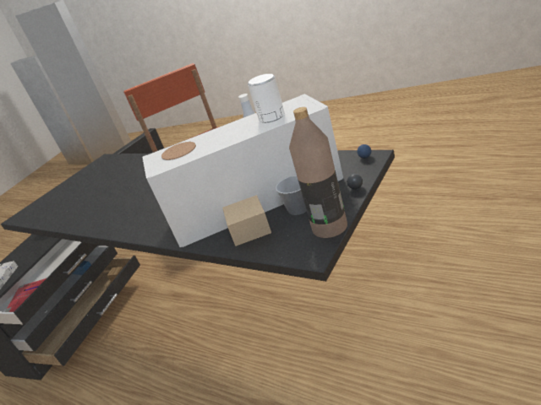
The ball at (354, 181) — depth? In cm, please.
116.1
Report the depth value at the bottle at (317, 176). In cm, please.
95.5
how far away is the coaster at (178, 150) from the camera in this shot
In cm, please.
116.5
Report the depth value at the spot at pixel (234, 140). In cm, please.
112.6
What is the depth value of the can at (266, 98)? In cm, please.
112.7
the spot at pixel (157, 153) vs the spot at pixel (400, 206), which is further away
spot at pixel (400, 206)
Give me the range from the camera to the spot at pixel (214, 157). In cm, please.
110.3
